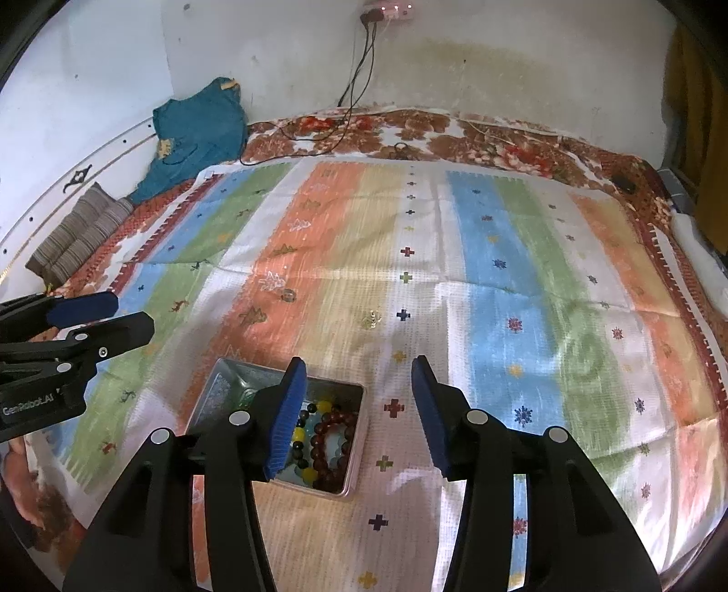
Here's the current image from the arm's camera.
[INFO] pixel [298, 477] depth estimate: 20.7cm
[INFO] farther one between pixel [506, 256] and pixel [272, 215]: Pixel [272, 215]
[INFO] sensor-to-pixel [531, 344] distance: 28.3cm
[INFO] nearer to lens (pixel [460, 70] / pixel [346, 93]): Pixel [460, 70]
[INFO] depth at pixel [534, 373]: 26.1cm
